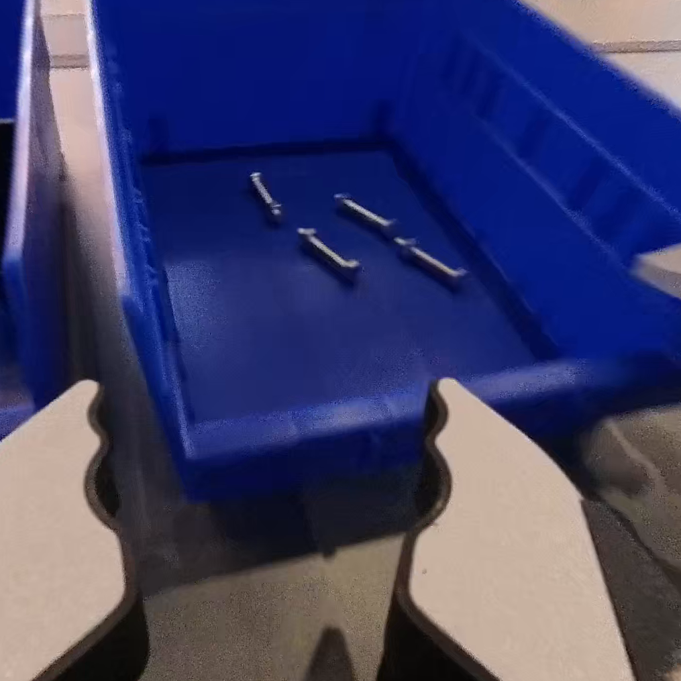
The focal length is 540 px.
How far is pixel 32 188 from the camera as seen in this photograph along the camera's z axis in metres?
0.173

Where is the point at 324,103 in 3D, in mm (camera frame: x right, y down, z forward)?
(-15, -153, 391)

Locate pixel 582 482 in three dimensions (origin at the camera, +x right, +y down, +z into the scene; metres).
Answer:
(0.098, 0.061, 0.232)

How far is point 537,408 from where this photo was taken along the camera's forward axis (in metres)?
0.199

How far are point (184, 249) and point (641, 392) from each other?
0.229 m

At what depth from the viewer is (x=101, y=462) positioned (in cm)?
9.0

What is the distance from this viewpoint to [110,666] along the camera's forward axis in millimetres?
60

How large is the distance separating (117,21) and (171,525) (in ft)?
0.932

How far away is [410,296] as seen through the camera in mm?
302

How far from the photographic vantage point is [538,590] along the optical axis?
7.3 centimetres

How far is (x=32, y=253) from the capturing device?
0.159 meters

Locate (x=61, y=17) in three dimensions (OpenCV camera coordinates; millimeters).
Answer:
(-266, -297, 528)

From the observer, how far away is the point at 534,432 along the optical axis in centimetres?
22.1

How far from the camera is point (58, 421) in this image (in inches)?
3.90
